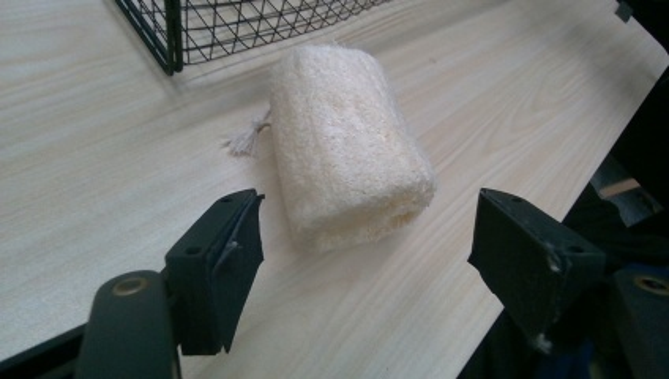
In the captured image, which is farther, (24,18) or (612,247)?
(612,247)

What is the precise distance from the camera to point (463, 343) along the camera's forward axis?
0.577 ft

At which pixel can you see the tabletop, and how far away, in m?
[97, 158], 0.150 m

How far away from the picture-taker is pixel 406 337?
0.546 feet

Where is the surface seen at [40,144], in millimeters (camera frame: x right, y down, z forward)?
(-125, -19, 144)

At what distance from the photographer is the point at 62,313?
124mm

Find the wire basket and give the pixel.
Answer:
[169,35]

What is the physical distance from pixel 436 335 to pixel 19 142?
0.679ft

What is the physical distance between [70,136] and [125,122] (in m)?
0.022

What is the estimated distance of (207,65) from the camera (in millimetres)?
189

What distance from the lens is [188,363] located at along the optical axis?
131mm

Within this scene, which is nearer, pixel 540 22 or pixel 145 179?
pixel 145 179

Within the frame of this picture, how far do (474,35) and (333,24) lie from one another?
0.462 ft

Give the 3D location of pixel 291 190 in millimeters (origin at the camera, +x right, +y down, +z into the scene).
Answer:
(-17, 0, 135)

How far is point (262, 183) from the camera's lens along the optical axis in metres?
0.173

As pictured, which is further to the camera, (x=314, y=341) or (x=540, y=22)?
(x=540, y=22)

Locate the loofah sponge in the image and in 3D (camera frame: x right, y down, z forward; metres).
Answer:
(347,150), at (0.005, -0.014, 0.126)

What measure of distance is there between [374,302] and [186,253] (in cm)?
12.0

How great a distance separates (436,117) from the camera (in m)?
0.241

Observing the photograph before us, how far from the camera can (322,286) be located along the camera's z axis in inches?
6.40
